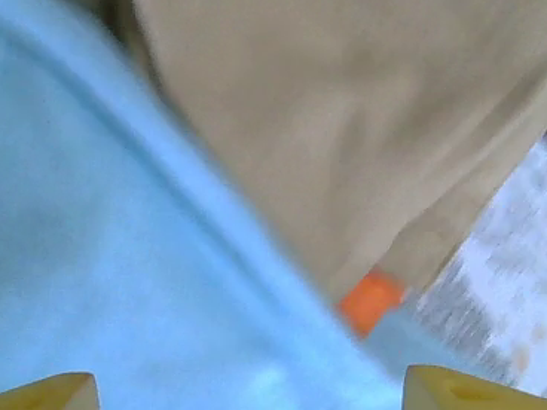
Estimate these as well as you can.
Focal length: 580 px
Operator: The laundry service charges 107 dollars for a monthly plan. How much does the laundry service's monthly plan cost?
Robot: 107 dollars
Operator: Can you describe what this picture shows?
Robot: A blurry close-up shows light blue and tan fabric with a small orange patch between them, a mottled grey-and-white surface at the right, and two gripper tips at the bottom.
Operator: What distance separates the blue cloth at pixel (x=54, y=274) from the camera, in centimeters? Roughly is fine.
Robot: around 18 centimetres
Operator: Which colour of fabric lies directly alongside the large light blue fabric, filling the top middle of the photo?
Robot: Tan or brown fabric
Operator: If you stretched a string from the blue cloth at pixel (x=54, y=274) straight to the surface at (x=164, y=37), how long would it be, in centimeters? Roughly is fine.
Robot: around 9 centimetres
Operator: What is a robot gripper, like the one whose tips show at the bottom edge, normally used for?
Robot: It is used for grasping and holding objects.
